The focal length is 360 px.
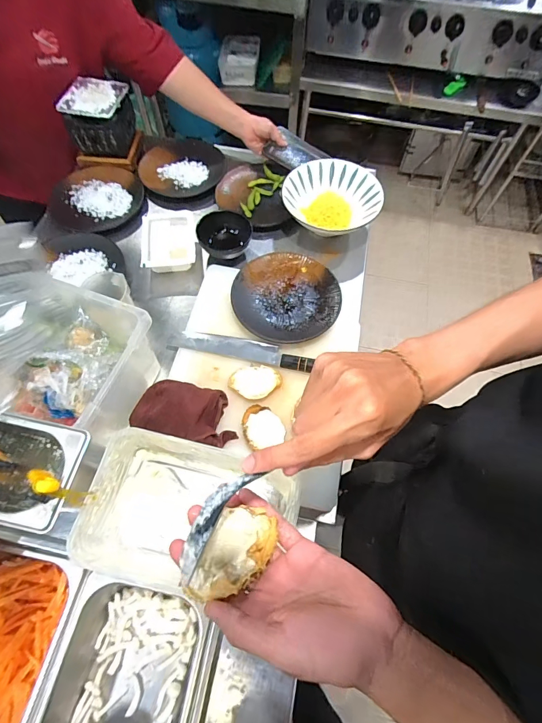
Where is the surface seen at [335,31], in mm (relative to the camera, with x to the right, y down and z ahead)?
(231, -1179, 1294)

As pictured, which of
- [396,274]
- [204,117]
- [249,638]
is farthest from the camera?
[396,274]

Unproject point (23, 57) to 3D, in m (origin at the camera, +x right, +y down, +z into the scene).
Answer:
(-0.481, -0.592, 0.706)

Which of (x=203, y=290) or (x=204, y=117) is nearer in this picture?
(x=203, y=290)

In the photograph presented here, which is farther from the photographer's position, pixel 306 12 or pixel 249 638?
pixel 306 12

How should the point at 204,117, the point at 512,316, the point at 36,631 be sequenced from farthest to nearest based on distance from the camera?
the point at 204,117, the point at 36,631, the point at 512,316

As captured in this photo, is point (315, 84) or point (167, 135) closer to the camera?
point (167, 135)

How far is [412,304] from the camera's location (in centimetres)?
172.9

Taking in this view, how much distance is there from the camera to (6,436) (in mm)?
429

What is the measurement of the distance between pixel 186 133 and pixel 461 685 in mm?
1037

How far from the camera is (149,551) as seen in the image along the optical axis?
18.86 inches

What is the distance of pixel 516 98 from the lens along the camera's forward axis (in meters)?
1.41

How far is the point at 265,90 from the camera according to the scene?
1493 mm

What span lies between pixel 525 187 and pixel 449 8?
0.82 m

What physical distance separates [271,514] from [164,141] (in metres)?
0.91

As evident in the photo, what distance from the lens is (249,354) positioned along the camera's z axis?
0.62 meters

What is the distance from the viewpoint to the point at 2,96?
737 millimetres

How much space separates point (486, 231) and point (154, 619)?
6.795 ft

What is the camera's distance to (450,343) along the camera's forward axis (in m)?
0.32

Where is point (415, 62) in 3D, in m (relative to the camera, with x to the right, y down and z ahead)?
(0.555, -1.146, 1.389)

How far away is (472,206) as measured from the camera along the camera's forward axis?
1782 mm

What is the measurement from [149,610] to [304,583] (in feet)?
1.24

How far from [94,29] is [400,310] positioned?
142.8cm
